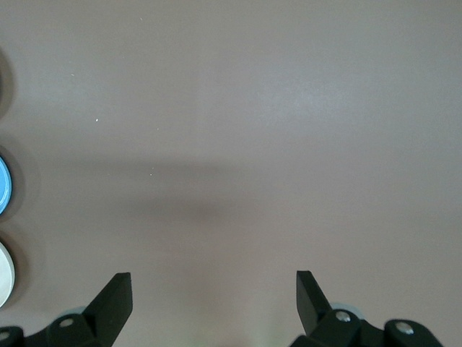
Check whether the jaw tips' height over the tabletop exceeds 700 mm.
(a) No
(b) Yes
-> a
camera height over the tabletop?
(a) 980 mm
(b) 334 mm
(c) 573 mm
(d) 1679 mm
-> c
